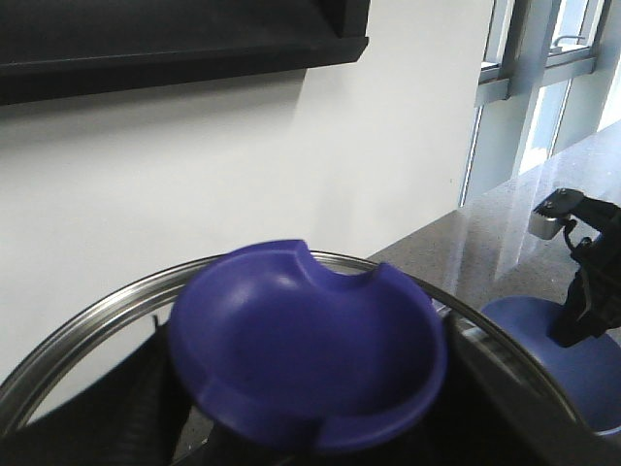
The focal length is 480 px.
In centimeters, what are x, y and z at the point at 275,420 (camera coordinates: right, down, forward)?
(-0.6, 3.3, 7.6)

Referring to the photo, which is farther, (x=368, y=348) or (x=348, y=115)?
(x=348, y=115)

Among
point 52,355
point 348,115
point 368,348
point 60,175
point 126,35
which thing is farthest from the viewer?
point 348,115

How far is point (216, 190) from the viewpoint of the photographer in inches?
18.13

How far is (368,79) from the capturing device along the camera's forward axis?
0.560 meters

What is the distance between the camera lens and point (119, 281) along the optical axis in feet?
1.370

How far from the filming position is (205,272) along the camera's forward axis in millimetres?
105

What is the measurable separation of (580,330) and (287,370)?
460 mm

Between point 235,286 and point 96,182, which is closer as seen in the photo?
point 235,286

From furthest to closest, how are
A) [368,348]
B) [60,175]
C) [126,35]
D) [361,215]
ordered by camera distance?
[361,215], [60,175], [126,35], [368,348]

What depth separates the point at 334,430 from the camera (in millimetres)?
75

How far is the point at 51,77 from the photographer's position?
0.266m

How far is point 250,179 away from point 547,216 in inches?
11.31

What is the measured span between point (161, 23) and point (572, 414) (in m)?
0.305

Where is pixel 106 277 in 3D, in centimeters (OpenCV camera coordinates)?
(-17.3, 5.4, 40.7)

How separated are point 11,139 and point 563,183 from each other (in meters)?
0.948

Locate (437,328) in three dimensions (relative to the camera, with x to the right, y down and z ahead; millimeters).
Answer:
(25, 23, 96)

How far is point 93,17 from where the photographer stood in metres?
0.285

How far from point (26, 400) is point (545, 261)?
0.710 m

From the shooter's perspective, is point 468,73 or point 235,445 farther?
point 468,73

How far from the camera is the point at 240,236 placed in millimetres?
503

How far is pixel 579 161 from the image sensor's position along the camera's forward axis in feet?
3.516

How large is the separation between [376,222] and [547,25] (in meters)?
1.138
